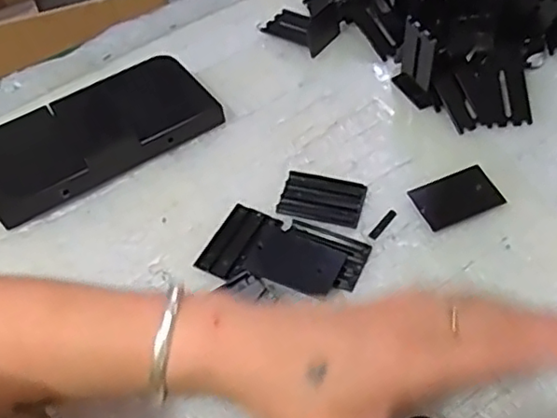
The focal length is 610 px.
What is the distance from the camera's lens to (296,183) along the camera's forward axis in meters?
0.42

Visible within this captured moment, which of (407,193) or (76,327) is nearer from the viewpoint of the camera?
(76,327)

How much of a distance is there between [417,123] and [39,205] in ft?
0.90

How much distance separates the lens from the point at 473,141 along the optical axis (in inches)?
17.09

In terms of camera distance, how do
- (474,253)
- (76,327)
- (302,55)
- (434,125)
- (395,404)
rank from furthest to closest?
(302,55) → (434,125) → (474,253) → (76,327) → (395,404)

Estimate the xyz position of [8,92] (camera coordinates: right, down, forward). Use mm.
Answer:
(-217, -93, 513)

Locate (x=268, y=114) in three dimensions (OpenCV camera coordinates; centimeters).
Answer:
(-0.7, -7.2, 47.2)

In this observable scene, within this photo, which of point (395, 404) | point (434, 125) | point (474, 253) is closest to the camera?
point (395, 404)

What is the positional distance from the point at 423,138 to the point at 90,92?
0.24m

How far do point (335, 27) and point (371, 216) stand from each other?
0.19m

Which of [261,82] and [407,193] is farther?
[261,82]

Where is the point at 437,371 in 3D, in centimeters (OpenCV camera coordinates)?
(6.5, 6.7, 24.3)

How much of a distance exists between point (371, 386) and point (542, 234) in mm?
198

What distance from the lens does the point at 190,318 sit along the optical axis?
0.881 feet

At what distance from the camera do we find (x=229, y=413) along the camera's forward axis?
33.2 centimetres

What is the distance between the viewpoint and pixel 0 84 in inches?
20.22

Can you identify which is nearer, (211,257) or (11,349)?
(11,349)

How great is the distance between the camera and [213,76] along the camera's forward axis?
49.8 centimetres

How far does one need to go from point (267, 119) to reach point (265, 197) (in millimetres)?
80

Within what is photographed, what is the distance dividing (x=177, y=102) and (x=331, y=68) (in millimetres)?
130

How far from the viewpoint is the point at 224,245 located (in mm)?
395

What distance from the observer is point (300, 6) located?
0.55m

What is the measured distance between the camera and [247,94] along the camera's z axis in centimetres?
48.3
